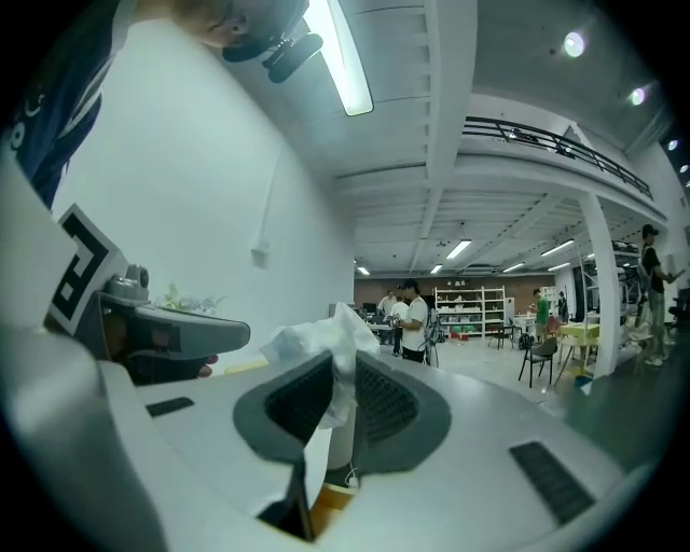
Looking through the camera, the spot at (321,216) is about 155 cm away.
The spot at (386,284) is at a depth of 472 cm.
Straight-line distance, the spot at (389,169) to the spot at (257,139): 153 cm.
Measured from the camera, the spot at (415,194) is 213 cm away.
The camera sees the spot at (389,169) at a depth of 172 cm.
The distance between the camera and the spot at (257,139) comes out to 71 cm.
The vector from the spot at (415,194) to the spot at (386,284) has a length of 298 cm.
